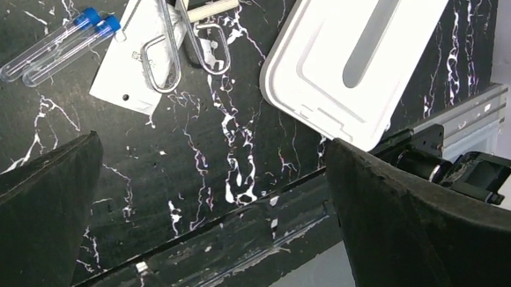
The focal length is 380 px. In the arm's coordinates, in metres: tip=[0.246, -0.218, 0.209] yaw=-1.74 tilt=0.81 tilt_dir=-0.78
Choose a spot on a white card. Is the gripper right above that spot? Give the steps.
White card: at (121, 87)
Where the gripper would land: (91, 69)
Gap right in the picture ≈ 0.023 m
Gap up in the picture ≈ -0.016 m
Picture right, in the arm's axes = (cos(yaw), sin(yaw)) = (cos(-1.74), sin(-1.74)) = (-0.168, -0.986)
Picture up, in the arm's axes = (-sin(yaw), cos(yaw)) = (0.986, -0.168)
Move = gap right × picture right + gap up × picture up = 0.023 × (-0.168, -0.986) + (-0.016) × (0.986, -0.168) = (-0.020, -0.020) m
New position = tip + move = (0.246, -0.218) + (-0.020, -0.020) = (0.226, -0.238) m
Distance to move = √((-0.020)² + (-0.020)²) = 0.028 m
Lined up (within 0.02 m)? 0.028 ≥ 0.02, so no
